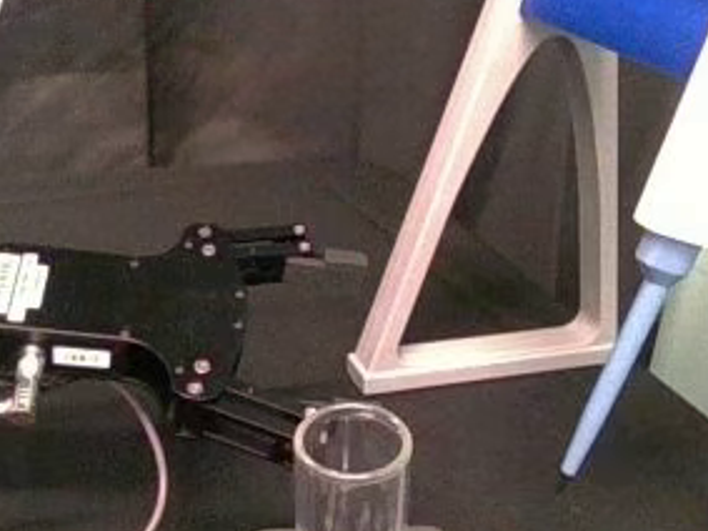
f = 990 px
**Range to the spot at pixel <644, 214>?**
Measured from the camera, the spot at pixel <644, 214> is 33.7 cm away.

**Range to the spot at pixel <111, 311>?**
Measured from the camera, the spot at pixel <111, 311> is 35.8 cm away.

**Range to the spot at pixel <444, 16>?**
Measured from the camera, the spot at pixel <444, 16> is 83.4 cm away.

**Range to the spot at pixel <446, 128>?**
Measured from the camera, the spot at pixel <446, 128> is 50.0 cm away.

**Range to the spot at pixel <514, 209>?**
Measured from the camera, the spot at pixel <514, 209> is 94.6 cm away.

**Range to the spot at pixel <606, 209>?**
Measured from the camera, the spot at pixel <606, 209> is 54.7 cm away.

